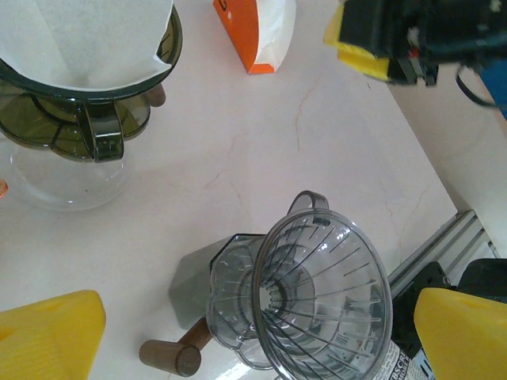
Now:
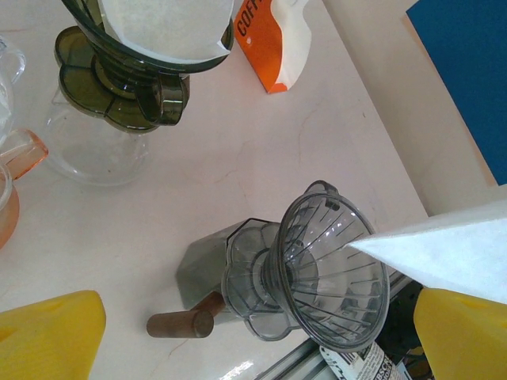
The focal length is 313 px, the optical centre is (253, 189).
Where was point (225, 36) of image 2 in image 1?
[169, 42]
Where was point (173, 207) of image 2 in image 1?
[160, 220]
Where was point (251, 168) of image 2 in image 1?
[244, 164]
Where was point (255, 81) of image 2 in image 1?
[242, 65]
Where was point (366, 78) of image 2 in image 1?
hidden
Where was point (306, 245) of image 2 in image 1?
[298, 262]
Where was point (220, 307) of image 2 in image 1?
[209, 336]
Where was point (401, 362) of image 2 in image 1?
[419, 353]
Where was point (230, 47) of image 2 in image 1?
[172, 57]
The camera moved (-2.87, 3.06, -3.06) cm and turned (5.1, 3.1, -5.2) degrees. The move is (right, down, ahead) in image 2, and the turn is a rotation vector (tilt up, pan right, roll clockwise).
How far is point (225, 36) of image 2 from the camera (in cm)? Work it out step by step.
Match in image 1: (169, 42)
Lens distortion: small
Without the rotation = (169, 42) rotated by (-5.1, -3.1, 5.2) degrees = (166, 65)
Shift in x = 166 - 225 = -59 px
Pixels from centre = 166 - 253 = -87 px
Depth = (focal length * move right - pixels from centre * move ahead) / shift = (313 * (-2.87) - (-87) * (-3.06)) / (-59) = (-898.31 - 266.22) / (-59) = -1164.53 / (-59) = 19.7 cm
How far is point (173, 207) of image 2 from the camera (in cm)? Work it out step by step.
Match in image 1: (160, 220)
Lens distortion: small
Without the rotation = (160, 220) rotated by (-5.1, -3.1, 5.2) degrees = (136, 240)
Shift in x = 136 - 173 = -37 px
Pixels from centre = 136 - 253 = -117 px
Depth = (focal length * move right - pixels from centre * move ahead) / shift = (313 * (-2.87) - (-117) * (-3.06)) / (-37) = (-898.31 - 358.02) / (-37) = -1256.33 / (-37) = 34.0 cm
